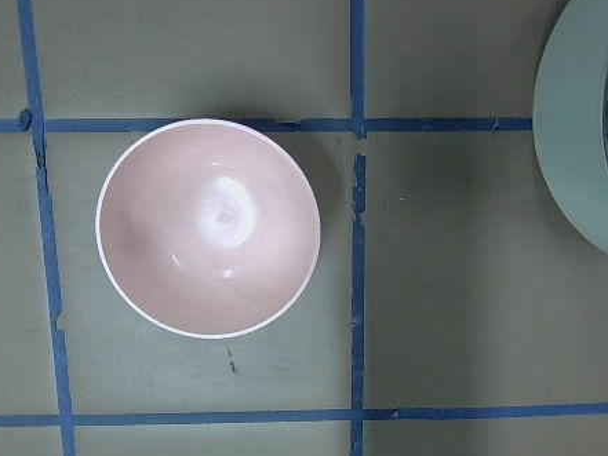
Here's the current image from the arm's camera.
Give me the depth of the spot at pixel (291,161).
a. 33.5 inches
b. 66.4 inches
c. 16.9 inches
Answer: c
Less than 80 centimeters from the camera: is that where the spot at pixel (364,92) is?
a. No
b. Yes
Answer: b
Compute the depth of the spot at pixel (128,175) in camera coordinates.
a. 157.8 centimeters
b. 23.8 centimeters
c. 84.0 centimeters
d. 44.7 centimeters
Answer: d
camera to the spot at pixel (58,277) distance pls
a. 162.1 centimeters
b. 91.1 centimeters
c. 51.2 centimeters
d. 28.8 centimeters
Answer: c
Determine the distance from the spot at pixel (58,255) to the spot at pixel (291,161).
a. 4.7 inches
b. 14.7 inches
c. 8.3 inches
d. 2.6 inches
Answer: c
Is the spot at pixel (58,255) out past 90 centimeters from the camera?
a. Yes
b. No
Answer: b
